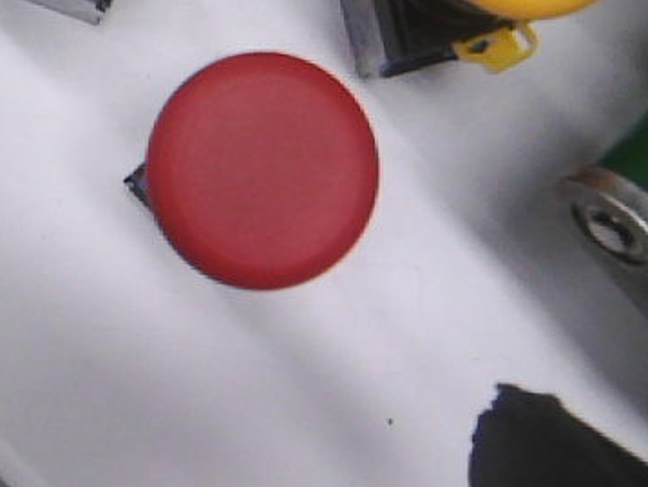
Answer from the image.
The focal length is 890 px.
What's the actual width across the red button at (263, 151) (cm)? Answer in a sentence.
The estimated width of the red button at (263, 151) is 3.7 centimetres.

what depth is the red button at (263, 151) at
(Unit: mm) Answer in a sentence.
From the viewpoint of this photo, the red button at (263, 151) is 142 millimetres away.

